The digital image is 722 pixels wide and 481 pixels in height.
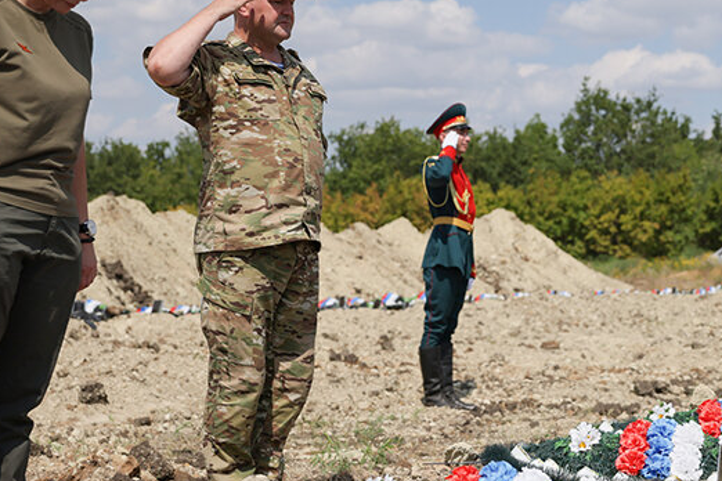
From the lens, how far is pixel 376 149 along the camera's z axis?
162 feet

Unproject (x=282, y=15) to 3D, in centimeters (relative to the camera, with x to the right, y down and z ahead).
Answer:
(-29, -86, 333)

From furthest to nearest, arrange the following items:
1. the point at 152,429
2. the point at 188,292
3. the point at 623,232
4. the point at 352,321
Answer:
the point at 623,232 > the point at 188,292 > the point at 352,321 > the point at 152,429

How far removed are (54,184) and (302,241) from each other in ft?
2.89

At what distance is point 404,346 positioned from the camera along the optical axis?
9576mm

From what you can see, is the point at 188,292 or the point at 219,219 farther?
the point at 188,292

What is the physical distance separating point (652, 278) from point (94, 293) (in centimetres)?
1586

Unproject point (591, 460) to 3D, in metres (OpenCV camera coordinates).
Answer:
(0.88, 0.84, 3.24)

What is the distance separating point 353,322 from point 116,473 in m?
6.65

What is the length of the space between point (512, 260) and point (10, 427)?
18574 mm

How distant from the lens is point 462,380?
7521 millimetres

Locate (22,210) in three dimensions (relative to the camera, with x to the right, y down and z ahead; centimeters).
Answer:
(-100, -9, 269)

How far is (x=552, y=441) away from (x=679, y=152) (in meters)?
48.5

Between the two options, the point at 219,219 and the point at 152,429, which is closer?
the point at 219,219

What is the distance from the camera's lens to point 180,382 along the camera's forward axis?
7203mm

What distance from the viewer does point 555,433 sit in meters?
4.99

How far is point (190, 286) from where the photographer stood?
14067 mm

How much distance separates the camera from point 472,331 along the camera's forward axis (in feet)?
35.1

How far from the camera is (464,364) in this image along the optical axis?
8.43 meters

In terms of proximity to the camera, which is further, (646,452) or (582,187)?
(582,187)

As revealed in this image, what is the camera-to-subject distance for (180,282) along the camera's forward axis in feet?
46.0

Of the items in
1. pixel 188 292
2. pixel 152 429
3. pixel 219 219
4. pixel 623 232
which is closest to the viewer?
pixel 219 219

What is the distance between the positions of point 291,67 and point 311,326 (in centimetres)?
103
